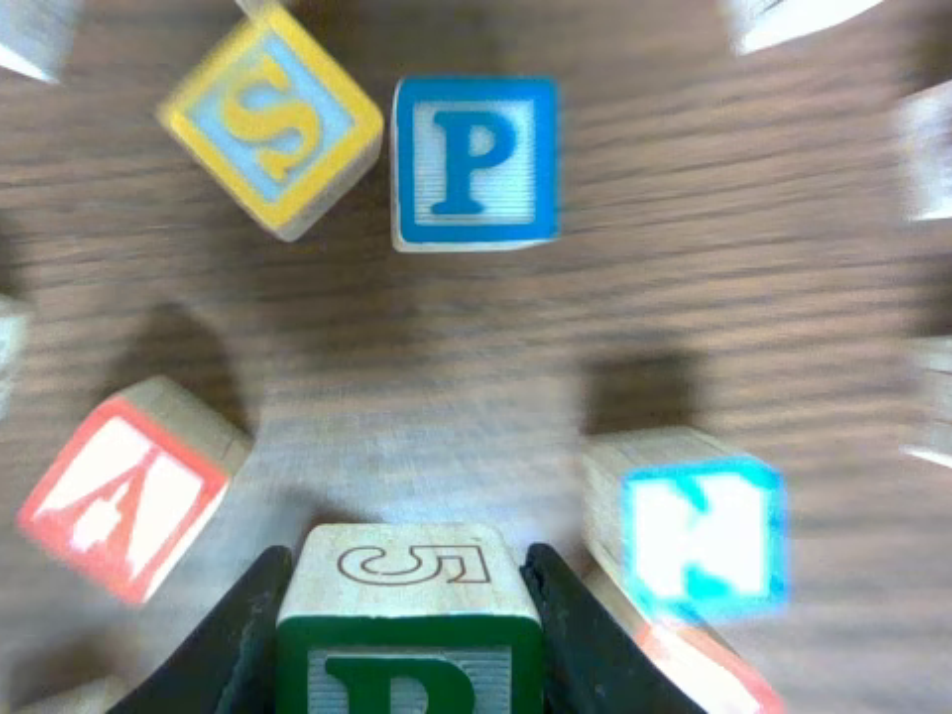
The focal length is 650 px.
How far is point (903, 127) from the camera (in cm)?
15.5
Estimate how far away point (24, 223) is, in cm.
14.7
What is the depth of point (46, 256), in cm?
14.8
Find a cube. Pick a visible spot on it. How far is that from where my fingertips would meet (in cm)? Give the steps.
Where the fingertips would meet: at (389, 586), depth ≈ 9.5 cm
Cube: at (411, 621), depth ≈ 7.8 cm
Forward = object depth − fingertip depth = 7.8 − 9.5 = -1.7 cm
Right of the fingertips ≈ 0.3 cm
Down from the fingertips ≈ -0.2 cm
Total distance = √(forward² + right² + down²) = √((-1.7)² + 0.3² + (-0.2)²) = 1.7 cm
